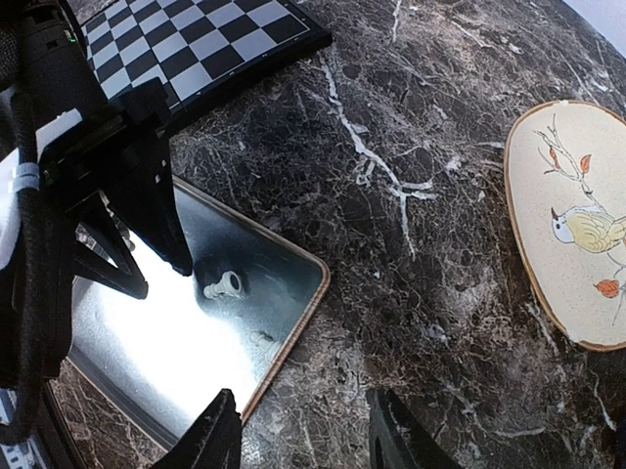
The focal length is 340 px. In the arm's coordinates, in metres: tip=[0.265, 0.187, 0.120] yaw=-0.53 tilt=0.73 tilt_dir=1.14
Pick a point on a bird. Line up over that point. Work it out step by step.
Bird: pixel (588, 227)
Spot straight below the gripper: (322, 367)
Error right in the picture ~ 0.204 m
Error up in the picture ~ 0.080 m
Picture right, in the arm's axes = (cos(yaw), sin(yaw)) = (cos(-0.53), sin(-0.53)) = (0.863, -0.506)
Picture up, in the arm's axes = (-sin(yaw), cos(yaw)) = (0.506, 0.863)
Move = error right * picture right + error up * picture up = 0.204 * (0.863, -0.506) + 0.080 * (0.506, 0.863) = (0.217, -0.034) m
Goal = tip + move = (0.265, 0.187) + (0.217, -0.034) = (0.482, 0.153) m
Length of the move = sqrt(0.217**2 + (-0.034)**2) = 0.220 m
Lined up to begin with (within 0.02 m)? 0.220 >= 0.02, so no
